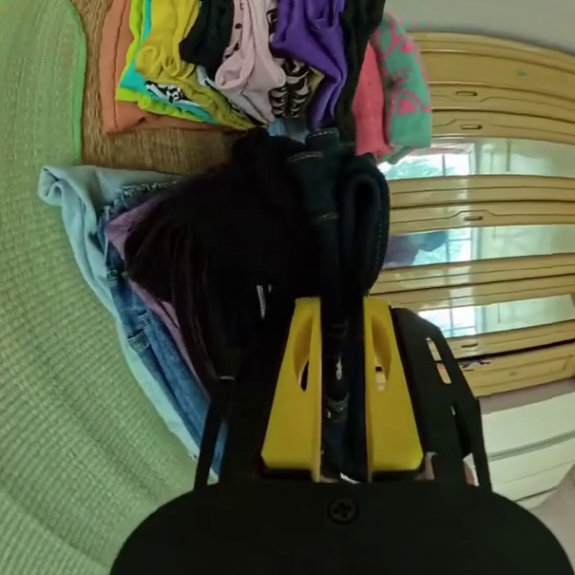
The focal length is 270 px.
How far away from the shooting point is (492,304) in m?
1.222

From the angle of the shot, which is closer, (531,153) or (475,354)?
(531,153)

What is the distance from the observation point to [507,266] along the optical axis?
3.709ft

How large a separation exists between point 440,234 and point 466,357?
0.759 meters

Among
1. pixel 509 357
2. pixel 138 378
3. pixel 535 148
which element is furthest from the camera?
pixel 509 357

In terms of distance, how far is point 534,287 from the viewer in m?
1.113

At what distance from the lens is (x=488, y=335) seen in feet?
4.064

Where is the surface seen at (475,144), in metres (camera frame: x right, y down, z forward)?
(0.851, -0.711, 0.977)

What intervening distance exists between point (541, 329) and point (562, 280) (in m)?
0.331

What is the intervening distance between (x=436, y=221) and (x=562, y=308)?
3.444 feet

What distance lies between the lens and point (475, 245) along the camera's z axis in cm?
116.1

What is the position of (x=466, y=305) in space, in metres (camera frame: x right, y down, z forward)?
(0.983, 0.087, 1.271)

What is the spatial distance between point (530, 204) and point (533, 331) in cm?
76.5

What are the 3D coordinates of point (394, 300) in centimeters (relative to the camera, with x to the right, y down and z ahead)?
(58.1, 6.7, 138.2)

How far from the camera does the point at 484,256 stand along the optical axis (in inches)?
46.02

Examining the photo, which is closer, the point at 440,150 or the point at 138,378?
the point at 138,378

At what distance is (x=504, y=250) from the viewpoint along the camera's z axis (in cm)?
112.2

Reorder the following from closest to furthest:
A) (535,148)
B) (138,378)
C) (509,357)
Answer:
1. (138,378)
2. (535,148)
3. (509,357)

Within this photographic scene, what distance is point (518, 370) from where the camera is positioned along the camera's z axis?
125.0 centimetres

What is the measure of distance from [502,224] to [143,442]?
1595mm

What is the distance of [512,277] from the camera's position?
1.142 meters

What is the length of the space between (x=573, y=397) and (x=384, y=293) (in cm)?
176.0
